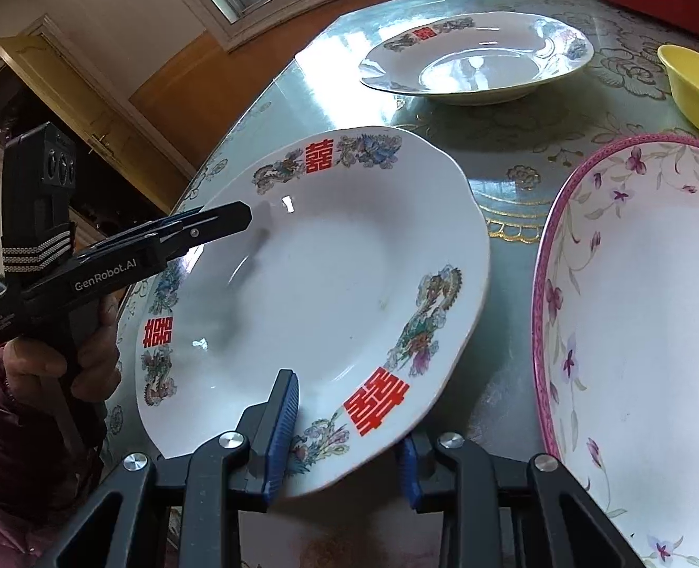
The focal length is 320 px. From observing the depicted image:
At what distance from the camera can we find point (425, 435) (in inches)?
3.20

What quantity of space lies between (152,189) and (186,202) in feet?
5.968

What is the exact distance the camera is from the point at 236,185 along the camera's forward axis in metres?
0.199

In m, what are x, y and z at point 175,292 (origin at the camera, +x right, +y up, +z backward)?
(-0.110, -0.005, -0.184)

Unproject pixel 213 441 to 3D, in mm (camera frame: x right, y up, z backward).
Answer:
(-36, -42, -74)

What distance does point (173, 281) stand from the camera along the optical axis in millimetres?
187

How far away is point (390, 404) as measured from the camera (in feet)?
0.314

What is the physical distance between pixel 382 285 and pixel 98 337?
0.579ft

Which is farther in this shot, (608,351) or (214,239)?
(214,239)

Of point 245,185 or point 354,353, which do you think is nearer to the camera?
point 354,353

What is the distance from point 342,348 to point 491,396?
6.6cm

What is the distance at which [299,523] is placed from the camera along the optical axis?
113 mm

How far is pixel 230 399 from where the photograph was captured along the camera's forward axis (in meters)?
0.146

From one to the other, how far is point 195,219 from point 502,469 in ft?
0.605

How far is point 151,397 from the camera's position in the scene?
0.472 feet

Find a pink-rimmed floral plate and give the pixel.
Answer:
[661, 346]

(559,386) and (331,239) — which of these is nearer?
(559,386)

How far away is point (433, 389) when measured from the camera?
8.4 cm
